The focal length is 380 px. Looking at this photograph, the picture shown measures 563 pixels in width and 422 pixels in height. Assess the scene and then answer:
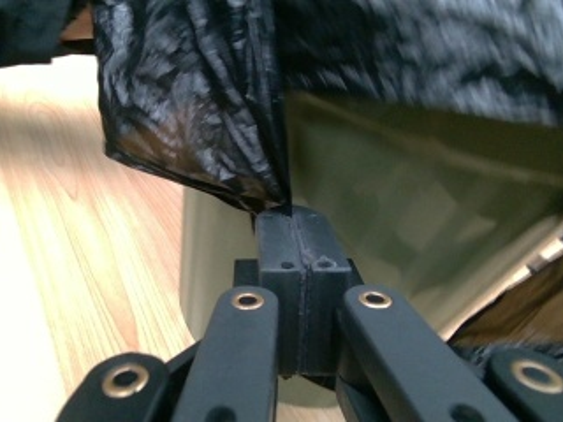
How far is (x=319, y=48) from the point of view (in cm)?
10.7

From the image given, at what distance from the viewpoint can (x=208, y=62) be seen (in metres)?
0.087

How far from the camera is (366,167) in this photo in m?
0.127

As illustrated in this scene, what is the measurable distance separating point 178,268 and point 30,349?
10.1 centimetres

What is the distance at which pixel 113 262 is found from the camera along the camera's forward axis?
0.254m

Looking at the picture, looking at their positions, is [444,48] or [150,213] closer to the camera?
[444,48]

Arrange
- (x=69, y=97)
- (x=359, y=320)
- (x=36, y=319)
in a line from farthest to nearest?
1. (x=69, y=97)
2. (x=36, y=319)
3. (x=359, y=320)

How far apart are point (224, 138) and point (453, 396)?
0.068m

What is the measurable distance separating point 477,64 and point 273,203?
57mm

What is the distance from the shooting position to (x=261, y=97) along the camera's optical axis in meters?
0.086

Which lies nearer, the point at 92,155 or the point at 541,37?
the point at 541,37

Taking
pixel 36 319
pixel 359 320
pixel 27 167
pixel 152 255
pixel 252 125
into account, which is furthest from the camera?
pixel 27 167

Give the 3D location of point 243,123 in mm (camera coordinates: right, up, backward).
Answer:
(-9, 20, -89)

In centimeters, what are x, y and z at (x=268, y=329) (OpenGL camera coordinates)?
(-0.2, -1.9, -6.2)

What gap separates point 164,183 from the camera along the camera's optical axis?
1.112 feet

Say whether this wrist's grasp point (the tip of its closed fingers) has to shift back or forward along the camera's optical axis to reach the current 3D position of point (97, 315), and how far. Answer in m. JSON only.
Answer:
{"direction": "forward", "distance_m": 0.108}

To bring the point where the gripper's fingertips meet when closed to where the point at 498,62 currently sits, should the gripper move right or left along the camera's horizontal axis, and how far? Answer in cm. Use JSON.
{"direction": "right", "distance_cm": 4.3}

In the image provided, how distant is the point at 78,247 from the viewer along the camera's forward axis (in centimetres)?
25.5

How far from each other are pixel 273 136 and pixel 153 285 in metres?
0.193

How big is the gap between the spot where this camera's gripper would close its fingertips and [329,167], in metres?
0.029

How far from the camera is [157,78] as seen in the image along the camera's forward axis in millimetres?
91

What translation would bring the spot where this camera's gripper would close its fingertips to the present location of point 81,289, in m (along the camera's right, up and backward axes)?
(-0.127, -0.043, -0.119)

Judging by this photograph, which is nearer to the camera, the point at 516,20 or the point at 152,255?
the point at 516,20

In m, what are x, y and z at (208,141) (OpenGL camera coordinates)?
(-0.018, 0.017, -0.092)

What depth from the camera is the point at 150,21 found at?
3.52 inches

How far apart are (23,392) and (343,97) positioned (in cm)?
20.2
